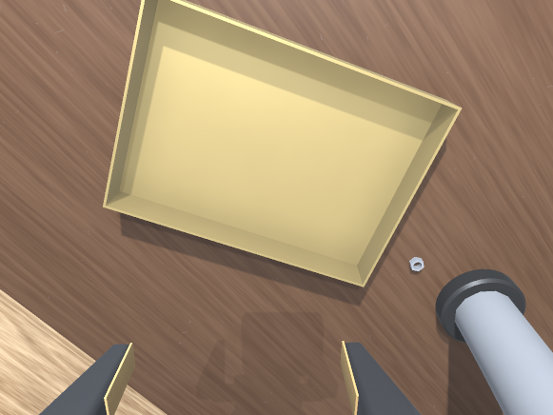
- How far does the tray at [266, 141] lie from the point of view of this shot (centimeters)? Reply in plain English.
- Somewhere near 37.1 cm.
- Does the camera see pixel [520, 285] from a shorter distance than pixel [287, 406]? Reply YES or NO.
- YES
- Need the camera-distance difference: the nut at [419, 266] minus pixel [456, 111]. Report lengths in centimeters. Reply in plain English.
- Around 10.4 cm deeper.
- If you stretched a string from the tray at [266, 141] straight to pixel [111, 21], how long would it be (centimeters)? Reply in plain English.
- Just about 16.4 cm.
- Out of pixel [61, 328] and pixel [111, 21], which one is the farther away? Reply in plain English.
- Pixel [61, 328] is the farther one.
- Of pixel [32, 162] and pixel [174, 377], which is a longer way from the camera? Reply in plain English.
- I think pixel [174, 377].
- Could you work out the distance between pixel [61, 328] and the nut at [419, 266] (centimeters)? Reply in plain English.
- I'd say 42.0 cm.
